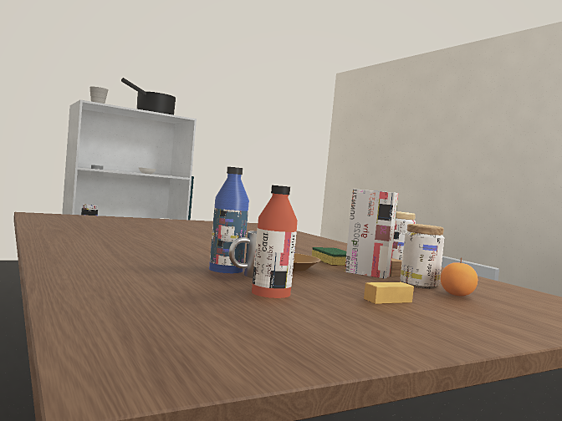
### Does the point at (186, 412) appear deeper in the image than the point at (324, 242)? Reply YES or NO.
NO

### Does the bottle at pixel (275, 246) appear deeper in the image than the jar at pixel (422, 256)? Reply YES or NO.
NO

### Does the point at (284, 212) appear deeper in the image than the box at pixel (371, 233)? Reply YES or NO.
NO

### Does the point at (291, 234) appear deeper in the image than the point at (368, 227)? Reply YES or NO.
NO

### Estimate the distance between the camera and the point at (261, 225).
76 cm

